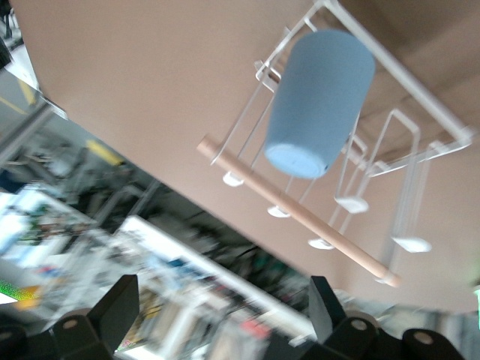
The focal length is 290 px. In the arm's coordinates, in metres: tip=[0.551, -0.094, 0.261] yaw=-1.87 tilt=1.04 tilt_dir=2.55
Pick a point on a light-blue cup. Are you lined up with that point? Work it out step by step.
Light-blue cup: at (319, 104)
Spot straight below the gripper: (293, 151)
Error right in the image ≈ 0.004 m
Error up in the image ≈ 0.017 m
Image right, in the arm's axes = (cos(yaw), sin(yaw)) = (cos(-1.87), sin(-1.87)) = (-0.295, -0.956)
Image up, in the arm's axes = (-sin(yaw), cos(yaw)) = (0.956, -0.295)
Move = error right × image right + error up × image up = 0.004 × (-0.295, -0.956) + 0.017 × (0.956, -0.295) = (0.015, -0.009) m
Target = tip + move = (0.551, -0.094) + (0.015, -0.009) = (0.566, -0.103) m
Length of the move = √(0.015² + (-0.009)²) = 0.017 m
Lined up (within 0.02 m)? 0.017 < 0.02, so yes
